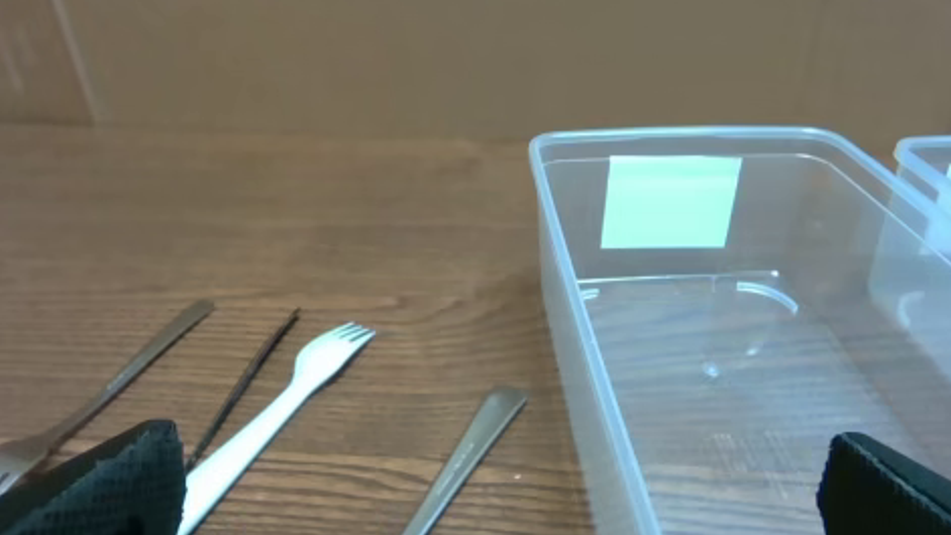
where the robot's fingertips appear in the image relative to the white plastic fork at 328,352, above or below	below
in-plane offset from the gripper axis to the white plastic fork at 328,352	10 centimetres to the left, 15 centimetres down
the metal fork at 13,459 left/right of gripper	left
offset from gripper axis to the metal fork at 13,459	21 centimetres to the left, 14 centimetres down
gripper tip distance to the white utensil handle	24 centimetres
